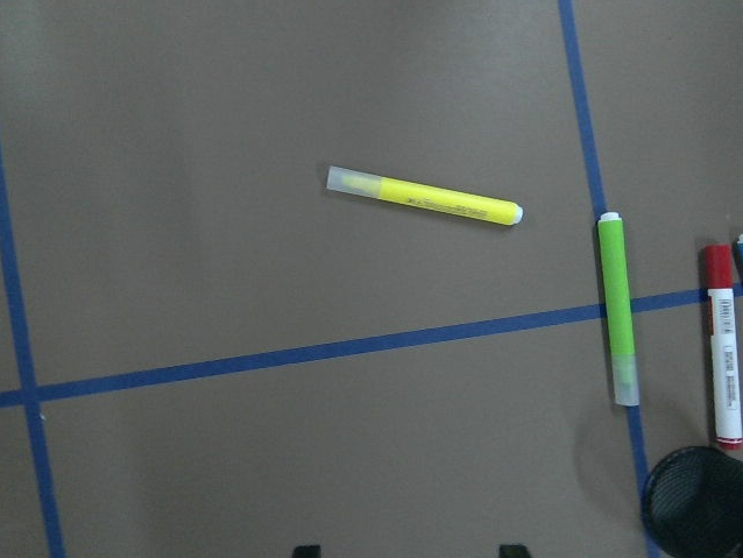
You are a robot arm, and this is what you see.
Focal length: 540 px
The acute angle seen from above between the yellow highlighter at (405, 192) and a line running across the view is 11°.
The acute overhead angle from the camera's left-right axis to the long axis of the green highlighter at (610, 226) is 83°.
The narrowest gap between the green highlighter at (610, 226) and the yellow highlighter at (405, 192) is 52 millimeters.
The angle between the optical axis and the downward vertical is 4°.
